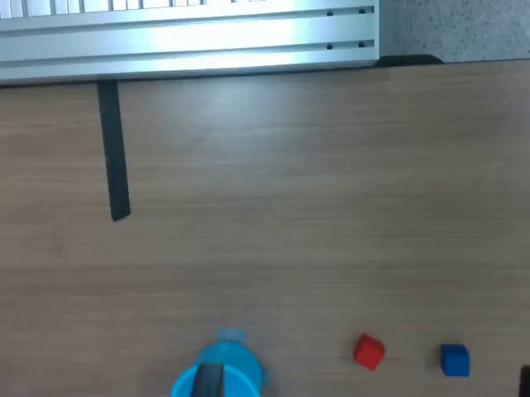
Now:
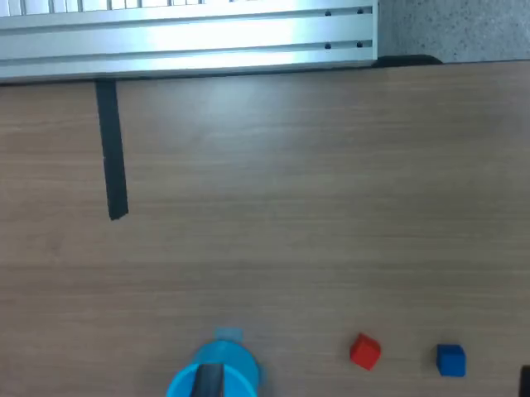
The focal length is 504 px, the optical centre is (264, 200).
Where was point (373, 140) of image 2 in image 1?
[375, 140]
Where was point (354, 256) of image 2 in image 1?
[356, 256]
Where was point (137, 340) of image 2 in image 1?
[139, 341]
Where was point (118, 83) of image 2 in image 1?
[119, 84]
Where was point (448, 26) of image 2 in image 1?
[449, 25]
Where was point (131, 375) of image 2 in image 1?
[134, 377]
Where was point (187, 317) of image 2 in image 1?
[190, 318]
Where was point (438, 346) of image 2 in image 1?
[442, 346]
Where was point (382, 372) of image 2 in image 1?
[385, 372]
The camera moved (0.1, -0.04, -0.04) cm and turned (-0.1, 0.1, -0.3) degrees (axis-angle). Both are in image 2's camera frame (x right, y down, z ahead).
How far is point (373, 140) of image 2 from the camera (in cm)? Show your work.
In image 1: (375, 140)
Lens distortion: small
Without the rotation = (375, 140) rotated by (0.1, -0.1, 0.3) degrees = (374, 140)
Parallax in x = 374 - 373 = 1 px, too small to triangulate
Estimated depth ~ 54.7 cm
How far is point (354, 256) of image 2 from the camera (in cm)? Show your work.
In image 1: (356, 256)
Lens distortion: small
Without the rotation = (356, 256) rotated by (0.1, -0.1, 0.3) degrees = (355, 256)
Parallax in x = 355 - 354 = 1 px, too small to triangulate
Estimated depth ~ 57.1 cm
